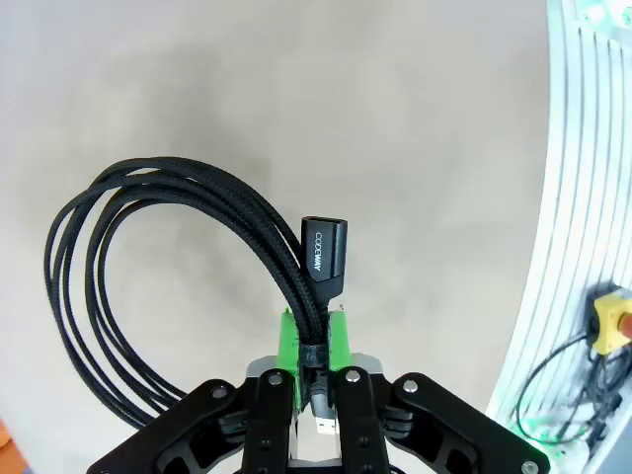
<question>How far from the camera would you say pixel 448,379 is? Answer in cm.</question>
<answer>Roughly 27 cm from the viewpoint.</answer>
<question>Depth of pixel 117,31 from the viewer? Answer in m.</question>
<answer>It's about 0.19 m away.</answer>
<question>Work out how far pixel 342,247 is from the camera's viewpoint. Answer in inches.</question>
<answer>Approximately 6 in.</answer>
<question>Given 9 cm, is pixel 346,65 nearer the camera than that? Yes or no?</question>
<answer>no</answer>
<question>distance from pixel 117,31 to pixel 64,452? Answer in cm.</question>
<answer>47 cm</answer>
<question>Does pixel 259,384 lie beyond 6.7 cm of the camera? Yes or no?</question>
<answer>yes</answer>
